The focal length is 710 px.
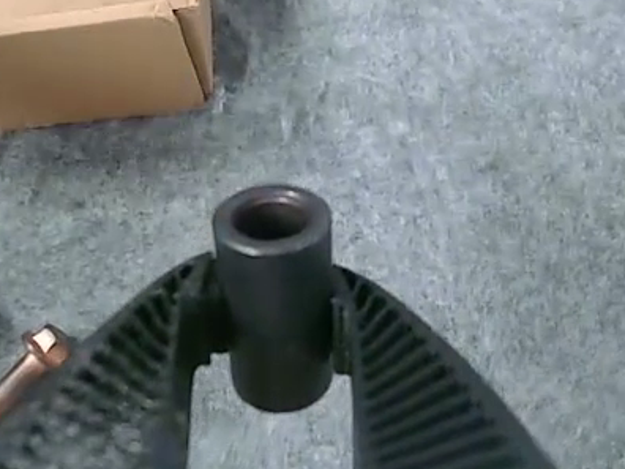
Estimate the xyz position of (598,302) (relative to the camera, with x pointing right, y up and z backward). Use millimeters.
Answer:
(106, -25, -267)

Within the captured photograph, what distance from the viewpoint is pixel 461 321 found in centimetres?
26.7

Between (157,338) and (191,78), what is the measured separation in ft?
0.616

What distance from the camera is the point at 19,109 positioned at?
0.285 m

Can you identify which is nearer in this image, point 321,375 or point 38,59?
point 321,375

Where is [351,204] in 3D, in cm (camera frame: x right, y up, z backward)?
(1.5, 1.2, -28.3)

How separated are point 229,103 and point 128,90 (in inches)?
1.66

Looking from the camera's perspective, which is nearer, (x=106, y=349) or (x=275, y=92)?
(x=106, y=349)

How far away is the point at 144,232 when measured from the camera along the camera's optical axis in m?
0.284

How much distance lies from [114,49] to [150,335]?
17.4cm

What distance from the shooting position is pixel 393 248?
27.7 cm

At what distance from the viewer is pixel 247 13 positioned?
31.4 cm

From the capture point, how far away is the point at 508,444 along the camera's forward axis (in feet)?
0.299

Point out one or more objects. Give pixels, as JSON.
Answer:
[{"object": "black cylindrical sleeve", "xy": [273, 239]}]

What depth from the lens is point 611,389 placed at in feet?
0.844

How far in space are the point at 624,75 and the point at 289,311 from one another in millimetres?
231

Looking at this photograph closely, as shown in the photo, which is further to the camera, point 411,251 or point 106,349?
point 411,251

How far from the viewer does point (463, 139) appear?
289 millimetres
